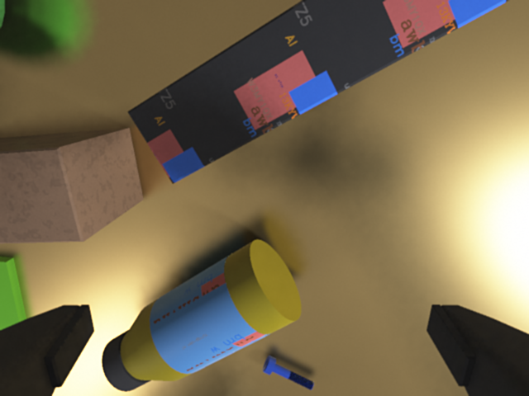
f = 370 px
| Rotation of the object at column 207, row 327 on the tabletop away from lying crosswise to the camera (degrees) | 36° |
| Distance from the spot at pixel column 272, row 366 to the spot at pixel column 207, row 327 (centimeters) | 6.5 cm |
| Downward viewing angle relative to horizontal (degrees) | 70° |
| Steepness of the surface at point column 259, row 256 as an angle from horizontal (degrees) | 90° |
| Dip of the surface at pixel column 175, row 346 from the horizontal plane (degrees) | 10° |
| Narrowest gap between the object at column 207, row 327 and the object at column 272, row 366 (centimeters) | 2.8 cm |
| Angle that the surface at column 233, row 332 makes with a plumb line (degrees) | 80° |
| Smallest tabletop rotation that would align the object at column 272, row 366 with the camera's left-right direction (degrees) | 25° |
